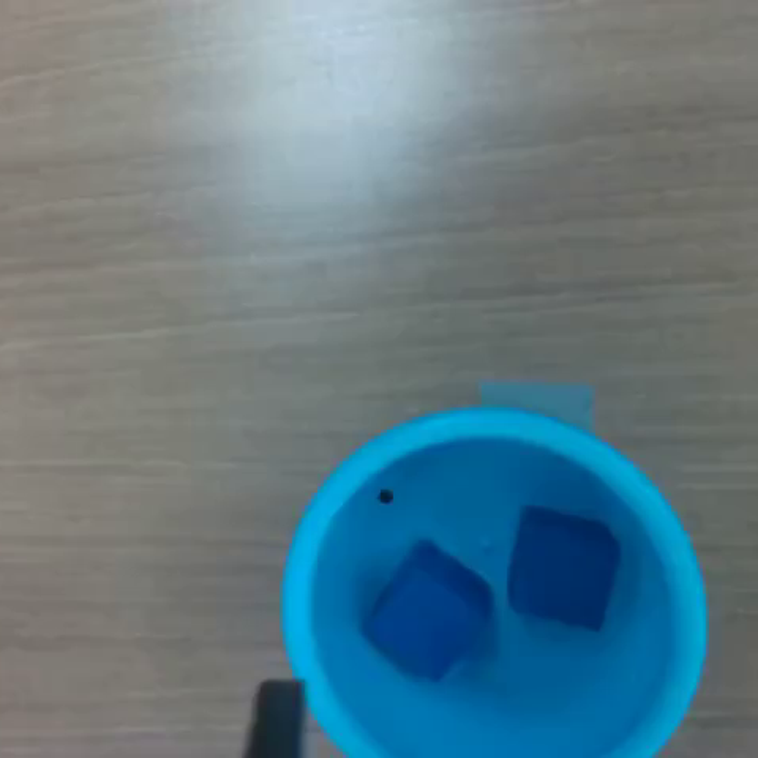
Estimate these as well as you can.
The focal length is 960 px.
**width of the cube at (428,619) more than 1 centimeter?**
Yes.

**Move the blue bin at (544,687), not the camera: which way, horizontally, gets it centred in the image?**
Left.

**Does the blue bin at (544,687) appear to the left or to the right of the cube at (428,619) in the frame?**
Right.

